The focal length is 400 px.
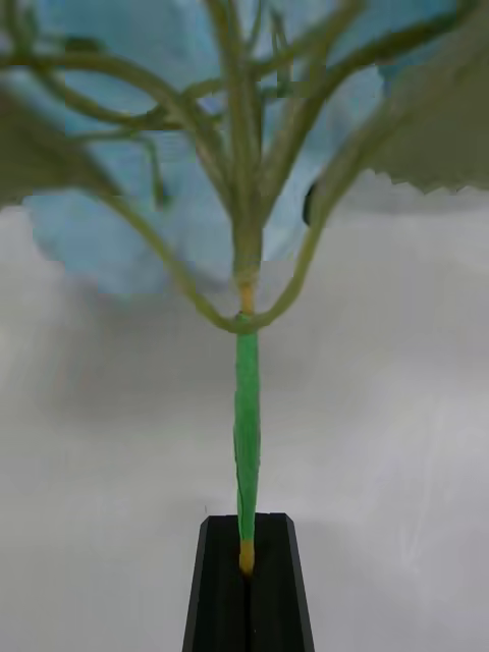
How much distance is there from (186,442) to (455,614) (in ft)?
0.318

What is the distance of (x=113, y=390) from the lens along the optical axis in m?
0.134

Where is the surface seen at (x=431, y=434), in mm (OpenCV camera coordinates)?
(58, 32, 120)

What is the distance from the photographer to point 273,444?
127 mm

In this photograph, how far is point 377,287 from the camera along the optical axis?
12.1 cm

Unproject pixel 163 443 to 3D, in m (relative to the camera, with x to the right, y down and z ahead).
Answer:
(-0.025, 0.038, 0.132)

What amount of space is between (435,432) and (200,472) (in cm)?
7.4

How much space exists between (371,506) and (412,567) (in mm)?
22

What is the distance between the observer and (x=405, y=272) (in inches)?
4.71

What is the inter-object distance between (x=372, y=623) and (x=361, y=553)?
0.023 meters

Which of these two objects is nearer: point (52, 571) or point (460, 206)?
point (460, 206)

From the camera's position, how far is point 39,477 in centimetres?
13.9

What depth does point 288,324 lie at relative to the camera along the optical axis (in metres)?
0.125

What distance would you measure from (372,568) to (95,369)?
0.359ft

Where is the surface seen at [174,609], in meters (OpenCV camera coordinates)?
(-0.022, 0.095, 0.133)

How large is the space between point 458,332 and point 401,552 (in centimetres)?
7.0

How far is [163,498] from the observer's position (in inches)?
5.22

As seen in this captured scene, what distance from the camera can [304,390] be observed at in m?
0.125

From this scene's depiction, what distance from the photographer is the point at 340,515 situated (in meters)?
0.124
